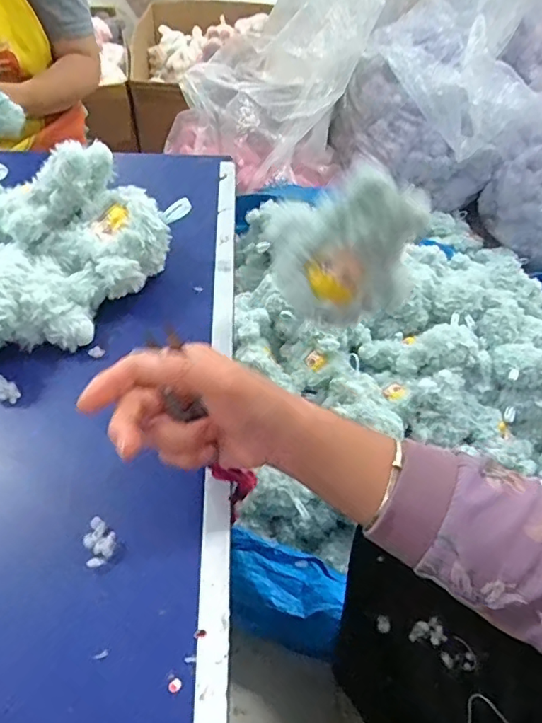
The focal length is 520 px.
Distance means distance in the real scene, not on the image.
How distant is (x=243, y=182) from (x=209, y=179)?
0.666m

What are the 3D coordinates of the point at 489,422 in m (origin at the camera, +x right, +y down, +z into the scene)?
(0.357, 0.100, 0.845)

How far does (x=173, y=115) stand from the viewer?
1241mm

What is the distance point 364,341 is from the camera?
912mm

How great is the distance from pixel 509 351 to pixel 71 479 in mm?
736

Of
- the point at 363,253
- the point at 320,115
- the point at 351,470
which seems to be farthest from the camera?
the point at 320,115

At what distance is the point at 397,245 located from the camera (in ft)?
1.352

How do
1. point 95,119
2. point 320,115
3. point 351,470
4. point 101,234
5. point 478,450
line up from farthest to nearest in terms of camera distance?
1. point 95,119
2. point 320,115
3. point 478,450
4. point 101,234
5. point 351,470

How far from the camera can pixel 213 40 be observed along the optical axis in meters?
1.350

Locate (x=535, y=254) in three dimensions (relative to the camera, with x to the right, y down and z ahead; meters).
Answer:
(0.656, -0.266, 1.282)

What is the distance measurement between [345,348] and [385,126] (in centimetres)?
61.8

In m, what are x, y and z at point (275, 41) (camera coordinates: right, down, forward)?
(0.011, -0.734, 1.185)

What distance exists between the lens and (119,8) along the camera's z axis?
158.8 centimetres

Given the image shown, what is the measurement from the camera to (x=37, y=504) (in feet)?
1.229

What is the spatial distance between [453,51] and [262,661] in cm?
121.8

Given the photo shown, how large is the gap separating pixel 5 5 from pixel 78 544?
2.681ft

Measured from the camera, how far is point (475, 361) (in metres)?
0.861

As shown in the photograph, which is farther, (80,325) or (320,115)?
(320,115)

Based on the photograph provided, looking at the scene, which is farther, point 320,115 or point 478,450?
point 320,115

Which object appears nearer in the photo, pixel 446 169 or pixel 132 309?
pixel 132 309

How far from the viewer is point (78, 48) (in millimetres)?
873

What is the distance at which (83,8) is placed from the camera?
0.839 meters

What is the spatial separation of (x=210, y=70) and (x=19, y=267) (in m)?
0.939
